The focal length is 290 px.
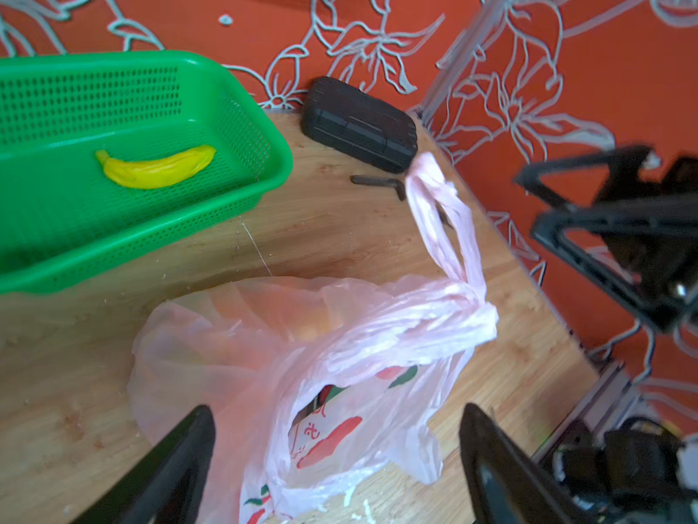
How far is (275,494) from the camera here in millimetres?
167

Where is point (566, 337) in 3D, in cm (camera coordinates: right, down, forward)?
(43.7, 14.3, 62.3)

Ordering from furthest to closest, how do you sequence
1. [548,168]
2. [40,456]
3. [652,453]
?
[652,453], [40,456], [548,168]

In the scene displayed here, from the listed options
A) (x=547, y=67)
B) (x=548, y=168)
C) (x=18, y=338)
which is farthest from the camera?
(x=547, y=67)

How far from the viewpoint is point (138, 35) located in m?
0.42

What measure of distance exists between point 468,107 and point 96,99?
31.26 inches

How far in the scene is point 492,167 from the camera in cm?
76.7

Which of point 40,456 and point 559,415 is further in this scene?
point 559,415

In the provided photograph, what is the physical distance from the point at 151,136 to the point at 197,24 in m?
0.18

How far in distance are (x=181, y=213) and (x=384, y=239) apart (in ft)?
1.14

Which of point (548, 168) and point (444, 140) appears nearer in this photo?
point (548, 168)

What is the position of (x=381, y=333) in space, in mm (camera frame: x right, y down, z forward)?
(20, 42, 190)

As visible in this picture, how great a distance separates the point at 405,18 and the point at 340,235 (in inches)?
18.14

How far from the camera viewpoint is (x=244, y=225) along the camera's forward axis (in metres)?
0.45

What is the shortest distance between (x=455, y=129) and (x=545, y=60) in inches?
9.32

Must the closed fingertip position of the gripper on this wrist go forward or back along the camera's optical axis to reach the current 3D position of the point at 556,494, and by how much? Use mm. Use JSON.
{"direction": "back", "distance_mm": 30}

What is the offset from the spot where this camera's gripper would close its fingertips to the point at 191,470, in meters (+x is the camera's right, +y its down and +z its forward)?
(-0.039, 0.007, -0.013)

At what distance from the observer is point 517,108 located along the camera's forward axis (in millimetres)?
689

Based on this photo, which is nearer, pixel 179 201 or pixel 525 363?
pixel 179 201

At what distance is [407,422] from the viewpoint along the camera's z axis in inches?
8.71

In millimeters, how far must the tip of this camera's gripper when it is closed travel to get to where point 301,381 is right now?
78

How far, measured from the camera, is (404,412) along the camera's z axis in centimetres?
22.3

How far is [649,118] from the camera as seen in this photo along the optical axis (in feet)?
1.74

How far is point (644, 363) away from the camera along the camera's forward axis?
2.038 ft

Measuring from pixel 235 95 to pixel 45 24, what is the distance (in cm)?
24.5

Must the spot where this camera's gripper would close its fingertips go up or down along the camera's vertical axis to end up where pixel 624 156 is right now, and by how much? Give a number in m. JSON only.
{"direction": "up", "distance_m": 0.117}

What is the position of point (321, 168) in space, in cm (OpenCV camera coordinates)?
(-5.6, -17.3, 57.4)
